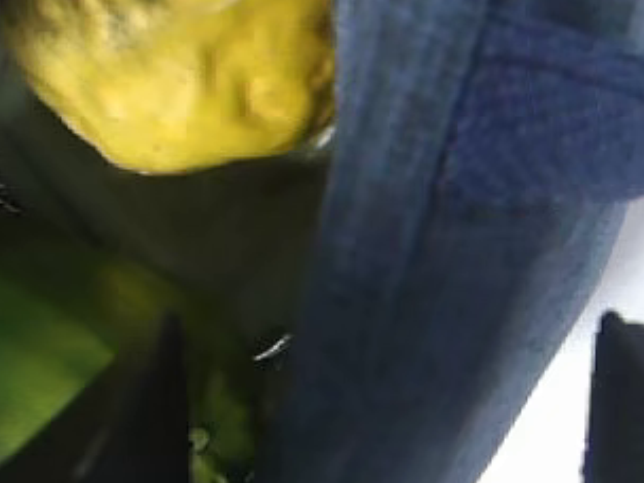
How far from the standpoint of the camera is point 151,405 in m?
0.105

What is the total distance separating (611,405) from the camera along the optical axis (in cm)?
10.7

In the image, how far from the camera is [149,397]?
10.4 cm

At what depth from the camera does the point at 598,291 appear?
0.258 m

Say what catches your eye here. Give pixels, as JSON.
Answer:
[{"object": "cucumber", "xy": [11, 348]}]

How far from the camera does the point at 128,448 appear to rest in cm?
9.7

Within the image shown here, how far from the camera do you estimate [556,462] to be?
0.880ft
